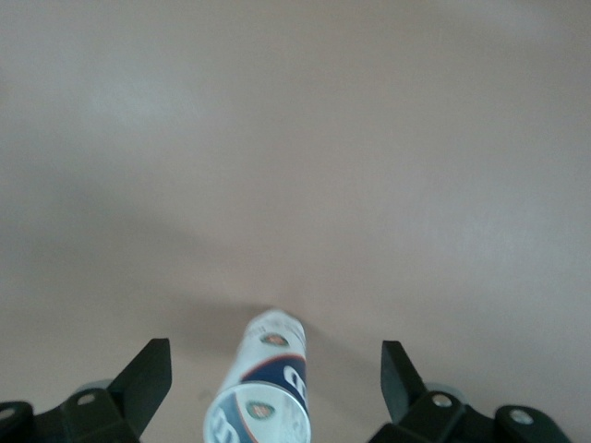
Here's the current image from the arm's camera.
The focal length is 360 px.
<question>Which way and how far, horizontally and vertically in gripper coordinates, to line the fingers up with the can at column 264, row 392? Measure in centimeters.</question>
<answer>The sideways and vertical offset from the gripper's axis to the can at column 264, row 392 is 1.3 centimeters to the left and 6.1 centimeters down.</answer>
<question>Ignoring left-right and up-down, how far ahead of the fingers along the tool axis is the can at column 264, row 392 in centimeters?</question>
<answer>7.8 centimeters in the pointing direction.</answer>
